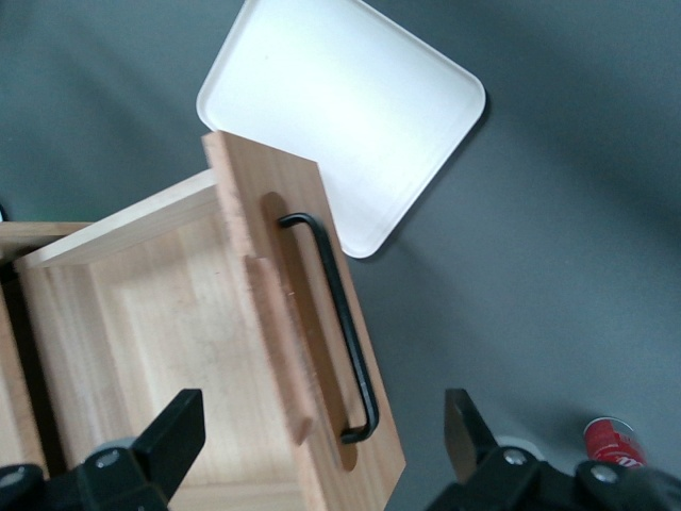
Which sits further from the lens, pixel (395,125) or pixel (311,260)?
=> Pixel (395,125)
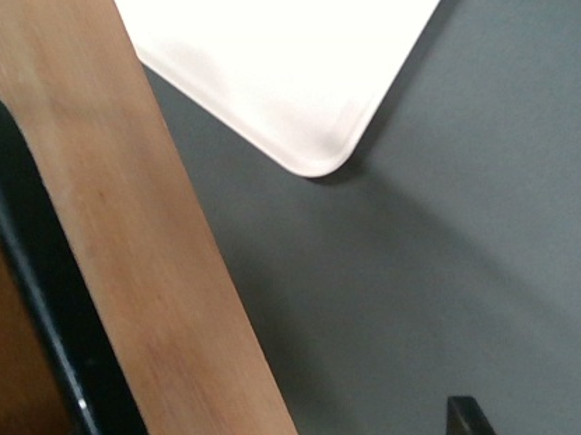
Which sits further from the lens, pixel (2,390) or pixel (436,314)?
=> Pixel (436,314)
